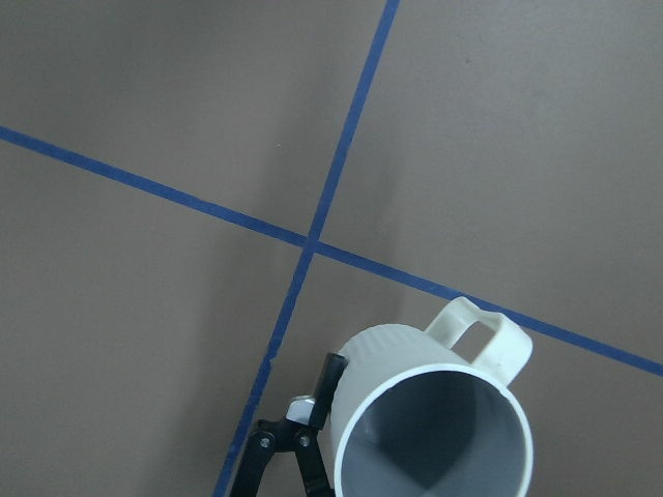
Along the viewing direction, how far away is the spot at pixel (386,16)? ~39 cm
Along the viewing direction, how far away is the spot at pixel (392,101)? ~39 cm
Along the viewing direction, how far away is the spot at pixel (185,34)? ~38 cm
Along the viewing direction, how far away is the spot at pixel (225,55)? ~39 cm
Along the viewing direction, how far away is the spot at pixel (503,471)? ~21 cm
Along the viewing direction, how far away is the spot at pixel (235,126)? ~39 cm
